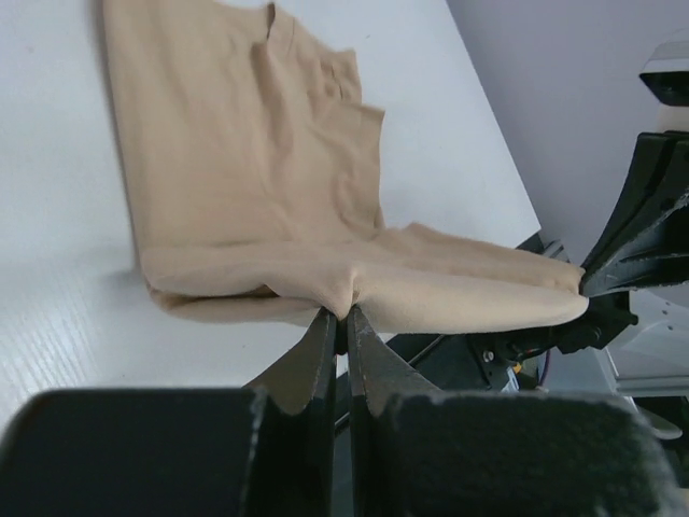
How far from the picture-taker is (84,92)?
29.2cm

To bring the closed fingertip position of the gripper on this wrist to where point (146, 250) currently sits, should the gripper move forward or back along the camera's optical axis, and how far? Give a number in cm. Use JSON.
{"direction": "forward", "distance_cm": 13.7}

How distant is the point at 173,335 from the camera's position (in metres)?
0.29

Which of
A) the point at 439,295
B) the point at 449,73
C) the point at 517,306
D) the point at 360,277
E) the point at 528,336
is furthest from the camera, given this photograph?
the point at 449,73

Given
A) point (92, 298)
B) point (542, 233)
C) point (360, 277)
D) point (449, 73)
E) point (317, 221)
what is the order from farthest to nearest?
1. point (542, 233)
2. point (449, 73)
3. point (317, 221)
4. point (92, 298)
5. point (360, 277)

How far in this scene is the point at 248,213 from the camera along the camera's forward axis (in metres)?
0.35

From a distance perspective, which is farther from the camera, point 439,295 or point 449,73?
point 449,73

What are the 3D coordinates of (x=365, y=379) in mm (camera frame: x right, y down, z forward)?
(4, 22, 82)

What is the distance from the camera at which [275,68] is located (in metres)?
0.40

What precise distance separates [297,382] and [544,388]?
2.042 ft

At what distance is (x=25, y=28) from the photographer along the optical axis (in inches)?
10.94

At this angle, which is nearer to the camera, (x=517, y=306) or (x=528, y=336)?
(x=517, y=306)

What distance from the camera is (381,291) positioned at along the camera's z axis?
0.490ft

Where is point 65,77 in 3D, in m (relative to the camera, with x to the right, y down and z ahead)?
(-0.189, -0.131, 0.286)

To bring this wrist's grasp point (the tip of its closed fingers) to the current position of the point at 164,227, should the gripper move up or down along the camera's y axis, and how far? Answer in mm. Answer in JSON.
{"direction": "up", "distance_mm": 46}

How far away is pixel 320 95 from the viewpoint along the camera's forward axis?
17.31 inches

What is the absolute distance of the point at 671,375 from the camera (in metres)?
0.67

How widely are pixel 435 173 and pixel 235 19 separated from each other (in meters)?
0.30

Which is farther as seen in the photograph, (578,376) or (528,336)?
(578,376)

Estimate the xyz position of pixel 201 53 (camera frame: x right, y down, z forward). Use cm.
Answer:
(-12.1, -18.6, 36.2)

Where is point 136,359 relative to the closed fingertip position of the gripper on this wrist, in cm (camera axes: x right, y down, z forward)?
(-13.2, 4.1, 12.3)

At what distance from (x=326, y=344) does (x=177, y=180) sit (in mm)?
258

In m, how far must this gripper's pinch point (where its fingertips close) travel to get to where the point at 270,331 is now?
0.20

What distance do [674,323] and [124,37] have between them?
0.58m

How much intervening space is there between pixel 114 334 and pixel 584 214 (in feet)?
2.51

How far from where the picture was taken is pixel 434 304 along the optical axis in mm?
168

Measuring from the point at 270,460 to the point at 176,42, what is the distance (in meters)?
0.39
